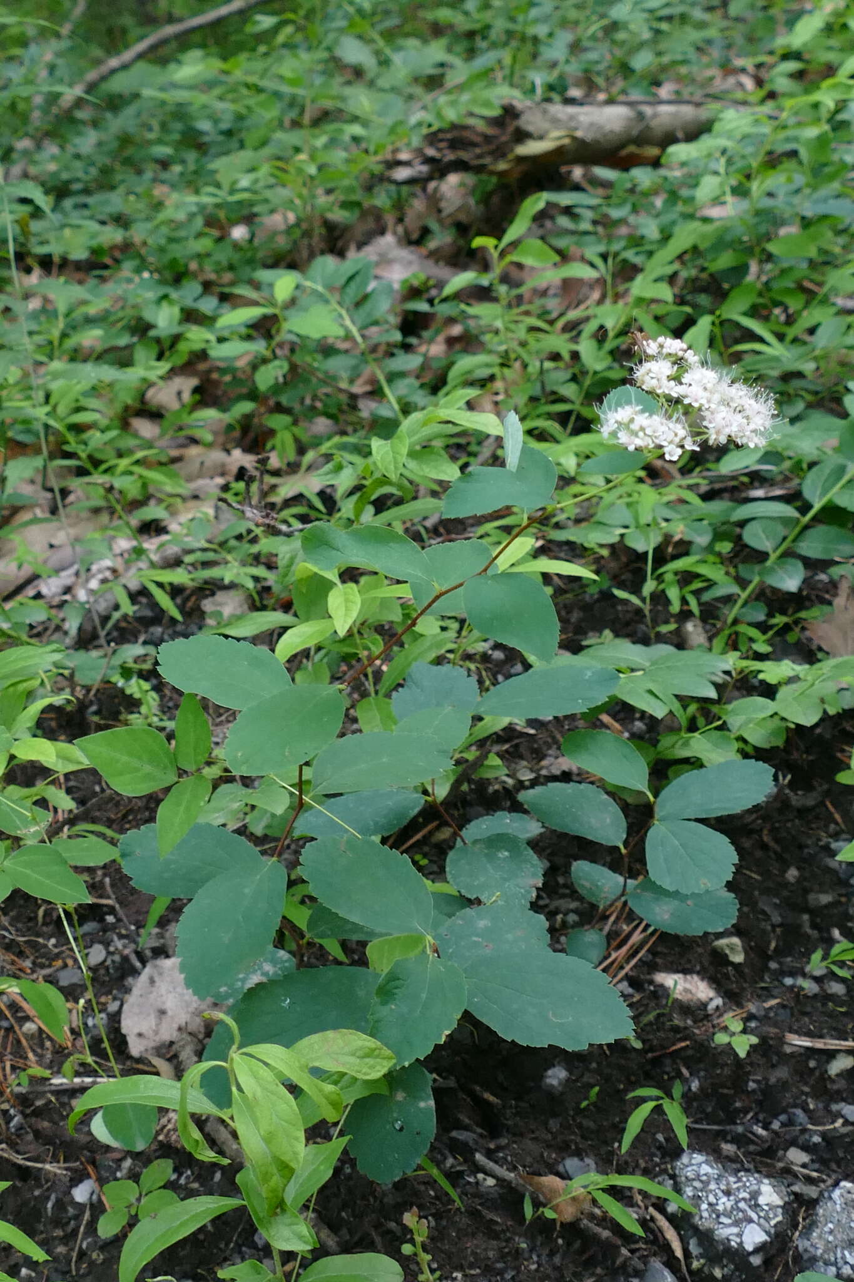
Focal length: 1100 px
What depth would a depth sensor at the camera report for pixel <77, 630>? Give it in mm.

The depth is 593 mm.

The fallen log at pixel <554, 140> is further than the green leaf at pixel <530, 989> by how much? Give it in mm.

That's about 512 mm.

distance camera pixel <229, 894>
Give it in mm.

About 323 mm from the camera.

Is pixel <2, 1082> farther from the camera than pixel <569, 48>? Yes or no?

No

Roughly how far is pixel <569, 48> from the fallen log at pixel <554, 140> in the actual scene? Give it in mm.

Close to 245 mm.

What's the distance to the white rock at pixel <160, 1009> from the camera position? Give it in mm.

Somewhere near 419 mm.

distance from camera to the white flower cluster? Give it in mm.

Roughly 377 mm.

